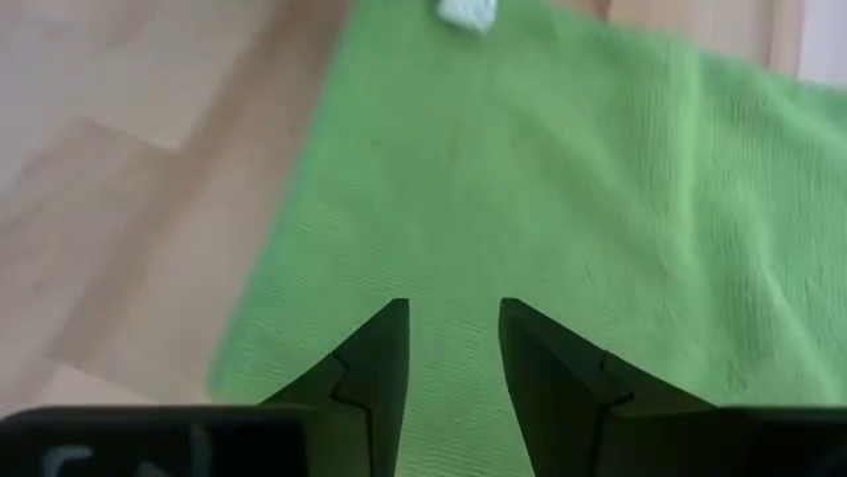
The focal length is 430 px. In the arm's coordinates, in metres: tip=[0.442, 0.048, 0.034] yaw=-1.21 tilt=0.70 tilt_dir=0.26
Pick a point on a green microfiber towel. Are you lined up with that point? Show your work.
Green microfiber towel: pixel (557, 163)
Going straight down, the gripper lands at: (441, 335)
Gap right in the image ≈ 0.047 m
Gap up in the image ≈ 0.068 m
Image right, in the arm's axes = (cos(yaw), sin(yaw)) = (cos(-1.21), sin(-1.21)) = (0.353, -0.936)
Image up, in the arm's axes = (-sin(yaw), cos(yaw)) = (0.936, 0.353)
Move = gap right × image right + gap up × image up = 0.047 × (0.353, -0.936) + 0.068 × (0.936, 0.353) = (0.080, -0.020) m
Target = tip + move = (0.442, 0.048) + (0.080, -0.020) = (0.522, 0.028) m
Length of the move = √(0.080² + (-0.020)²) = 0.082 m
Lined up (within 0.02 m)? 0.082 ≥ 0.02, so no
